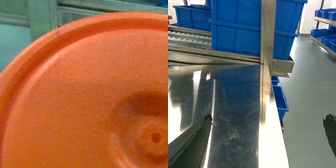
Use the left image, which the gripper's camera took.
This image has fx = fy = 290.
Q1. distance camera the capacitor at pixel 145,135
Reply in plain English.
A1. Somewhere near 76 mm.

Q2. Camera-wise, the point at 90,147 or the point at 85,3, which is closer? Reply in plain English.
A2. That would be the point at 90,147.

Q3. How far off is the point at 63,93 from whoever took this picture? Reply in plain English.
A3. The depth is 79 mm.

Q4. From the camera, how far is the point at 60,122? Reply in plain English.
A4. Approximately 76 mm.

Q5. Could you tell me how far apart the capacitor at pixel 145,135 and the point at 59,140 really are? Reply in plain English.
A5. Just about 23 mm.

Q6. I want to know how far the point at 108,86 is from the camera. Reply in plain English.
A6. Roughly 79 mm.

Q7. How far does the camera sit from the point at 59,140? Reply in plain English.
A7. Depth: 74 mm.

